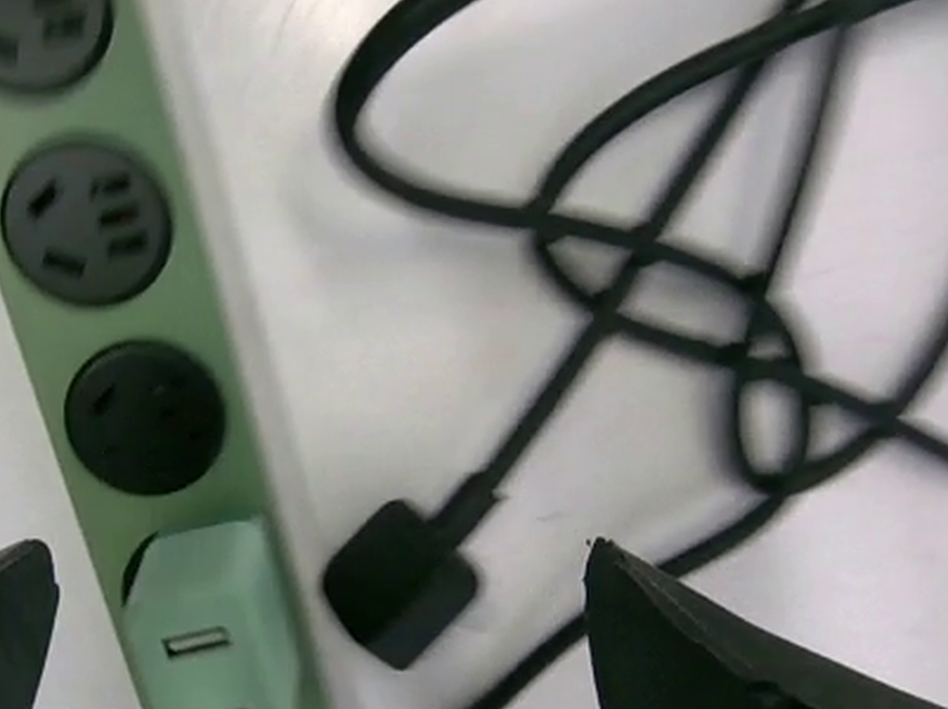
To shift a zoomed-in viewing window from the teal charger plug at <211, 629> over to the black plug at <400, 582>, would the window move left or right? right
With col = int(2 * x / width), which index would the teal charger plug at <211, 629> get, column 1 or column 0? column 0
